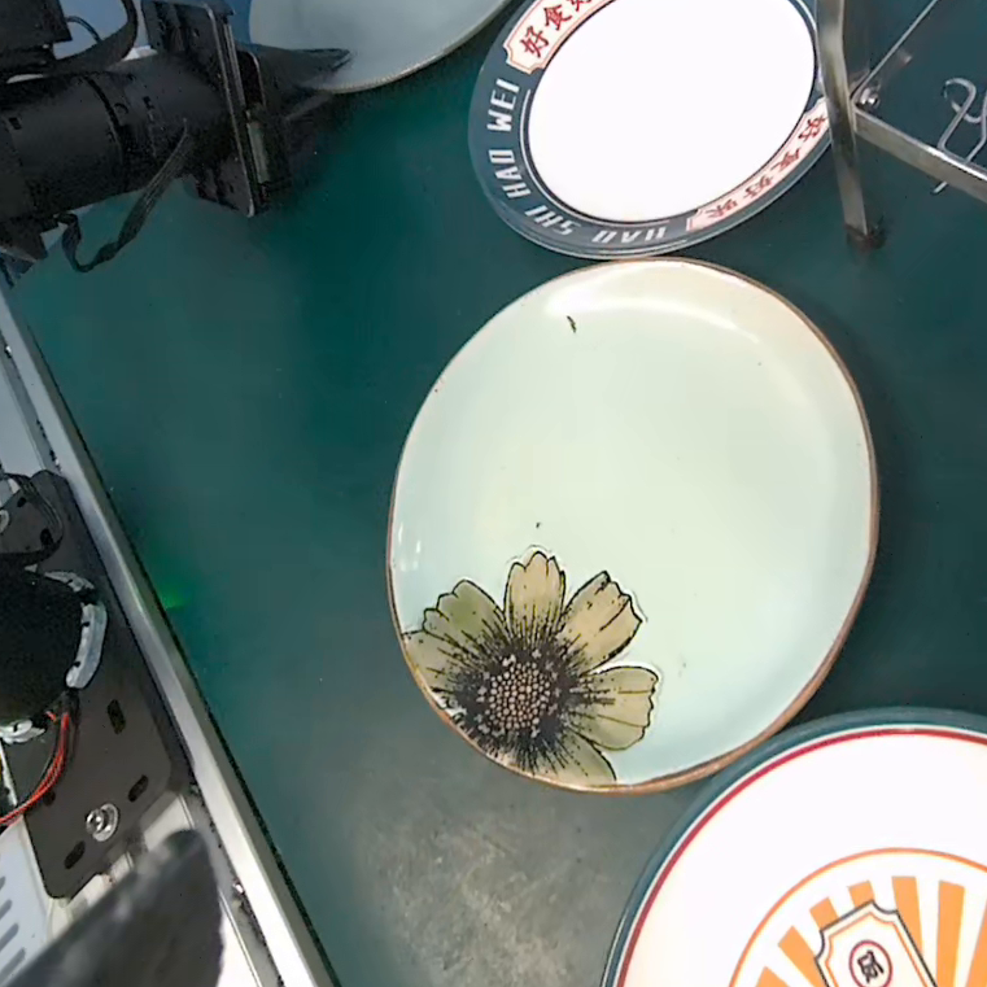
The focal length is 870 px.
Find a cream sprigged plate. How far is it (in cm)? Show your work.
Location: (633, 528)
Edges: (632, 262), (632, 789)
Apparent size = 789 - 262 = 527 px
Real size: about 20.0 cm
Distance from the camera = focal length * real size / apparent size = 870 * 20.0 / 527 = 33.0 cm
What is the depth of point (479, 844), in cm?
32.7
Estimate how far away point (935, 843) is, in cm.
27.0
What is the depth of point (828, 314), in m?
0.370
